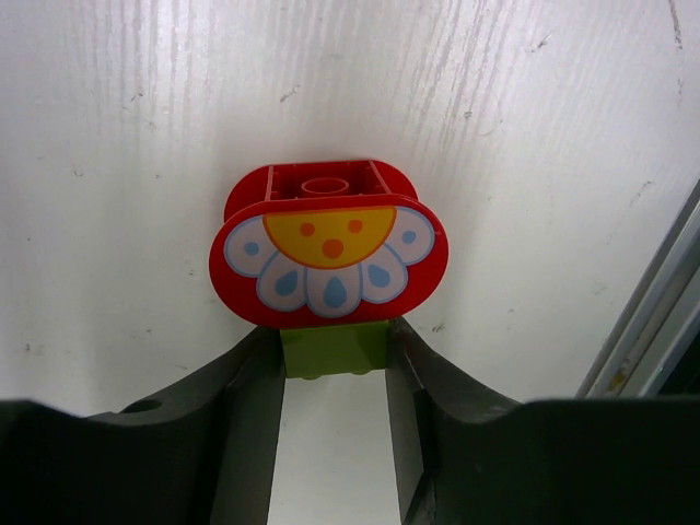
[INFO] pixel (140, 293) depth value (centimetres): 15
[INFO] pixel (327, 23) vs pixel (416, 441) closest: pixel (416, 441)
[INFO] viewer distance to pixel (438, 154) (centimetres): 14
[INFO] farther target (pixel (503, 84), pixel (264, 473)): pixel (503, 84)
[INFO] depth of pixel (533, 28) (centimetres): 13
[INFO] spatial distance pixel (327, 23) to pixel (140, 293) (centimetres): 10
